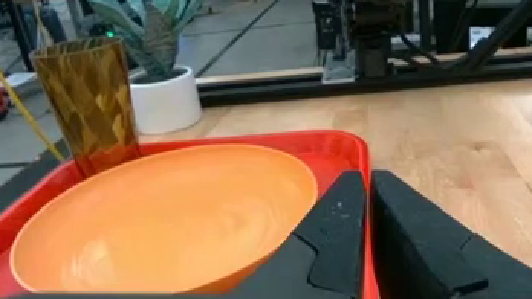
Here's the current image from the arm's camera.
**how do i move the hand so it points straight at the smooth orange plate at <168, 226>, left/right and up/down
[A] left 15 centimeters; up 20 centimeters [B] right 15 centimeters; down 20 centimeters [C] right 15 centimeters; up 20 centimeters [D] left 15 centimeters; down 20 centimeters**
[D]

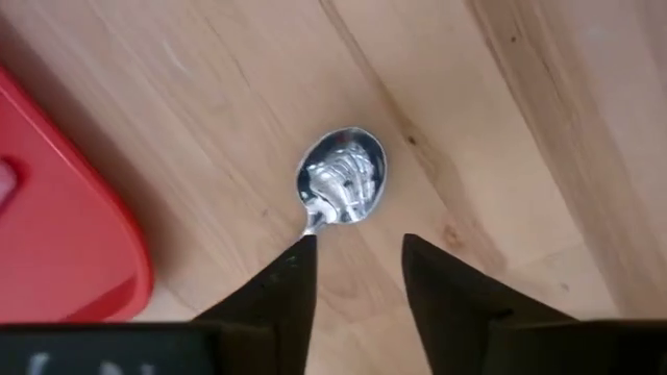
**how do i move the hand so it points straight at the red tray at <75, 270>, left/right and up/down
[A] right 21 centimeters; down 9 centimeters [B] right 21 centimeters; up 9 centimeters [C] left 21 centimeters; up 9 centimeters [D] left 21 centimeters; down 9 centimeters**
[D]

